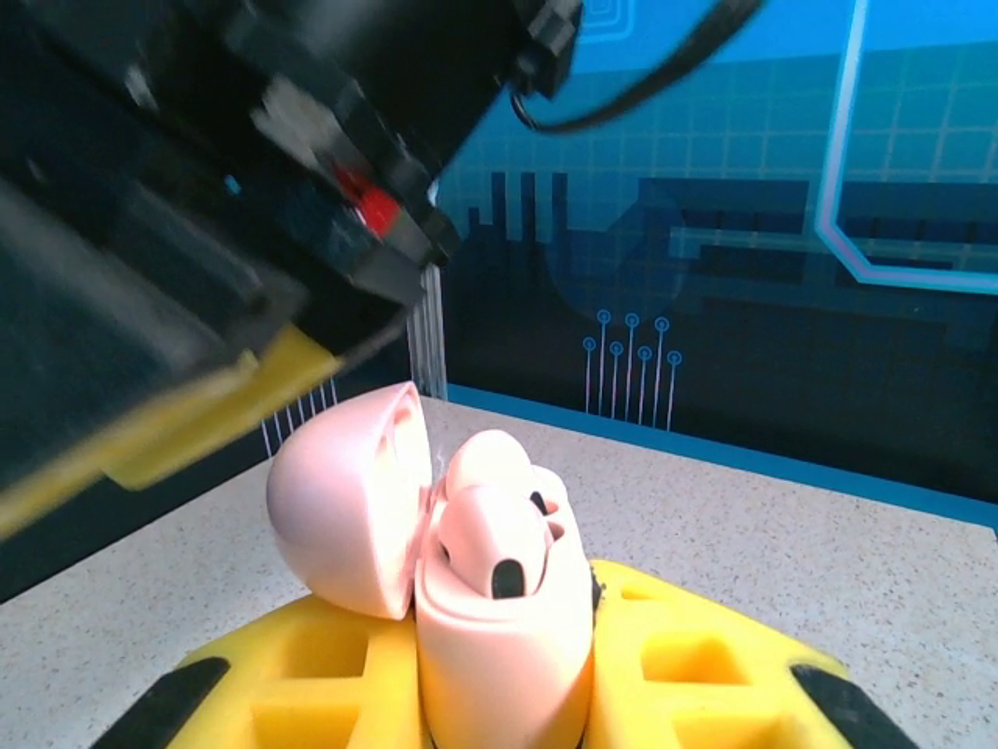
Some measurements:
Find the distance between the pink charging case located at (362, 521) and the camera. (Unit: mm) Tell me briefly.
Answer: Estimated at 63 mm.
Find the distance between the earbud located at (496, 542) and the camera. (Unit: mm) Tell me briefly.
Answer: Estimated at 63 mm.
Would the earbud located at (496, 542) go between two walls 30 mm apart? Answer yes or no.
Answer: yes
